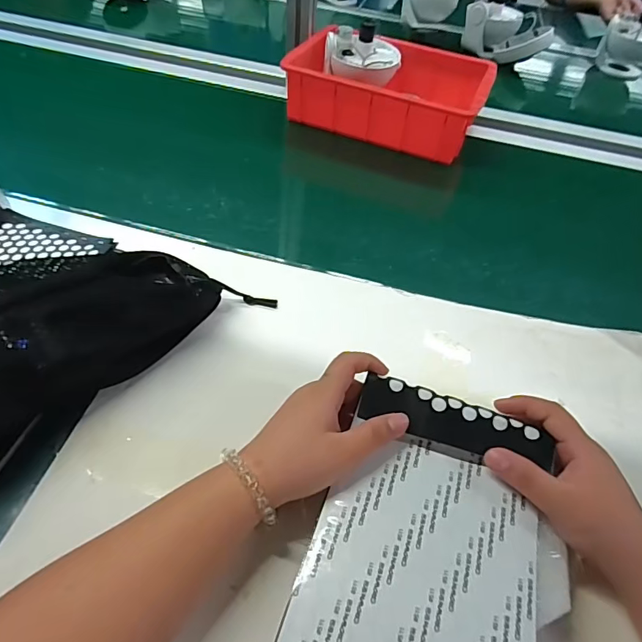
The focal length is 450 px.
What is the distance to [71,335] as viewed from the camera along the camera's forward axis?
1.180ft

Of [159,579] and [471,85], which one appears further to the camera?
[471,85]

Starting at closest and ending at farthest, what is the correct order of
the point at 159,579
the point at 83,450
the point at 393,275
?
1. the point at 159,579
2. the point at 83,450
3. the point at 393,275

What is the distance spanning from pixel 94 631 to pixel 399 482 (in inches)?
7.53

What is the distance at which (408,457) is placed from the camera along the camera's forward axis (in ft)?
1.03

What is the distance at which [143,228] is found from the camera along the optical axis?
20.13 inches

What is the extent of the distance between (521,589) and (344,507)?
0.11 meters

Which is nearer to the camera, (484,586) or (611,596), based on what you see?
(484,586)

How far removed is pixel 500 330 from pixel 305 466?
0.870ft

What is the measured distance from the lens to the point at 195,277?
42.4 centimetres

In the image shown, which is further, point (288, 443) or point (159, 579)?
point (288, 443)

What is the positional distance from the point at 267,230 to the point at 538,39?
0.77 m

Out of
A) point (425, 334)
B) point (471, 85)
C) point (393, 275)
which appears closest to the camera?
point (425, 334)

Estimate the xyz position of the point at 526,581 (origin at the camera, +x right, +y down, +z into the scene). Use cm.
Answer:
(12.3, 15.6, 27.0)

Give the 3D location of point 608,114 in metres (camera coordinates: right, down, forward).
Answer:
(0.656, -0.473, 1.029)

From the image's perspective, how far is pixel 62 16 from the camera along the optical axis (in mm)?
1556

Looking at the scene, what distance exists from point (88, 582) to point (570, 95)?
125.5 cm

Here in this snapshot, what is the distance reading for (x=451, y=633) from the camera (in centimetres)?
25.1

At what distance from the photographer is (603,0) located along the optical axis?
45.28 inches

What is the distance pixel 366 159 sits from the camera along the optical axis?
27.28 inches

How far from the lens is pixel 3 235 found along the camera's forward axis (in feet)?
1.54

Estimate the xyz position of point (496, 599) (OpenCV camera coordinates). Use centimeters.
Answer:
(10.2, 16.3, 26.3)

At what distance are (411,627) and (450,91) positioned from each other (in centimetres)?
74.7
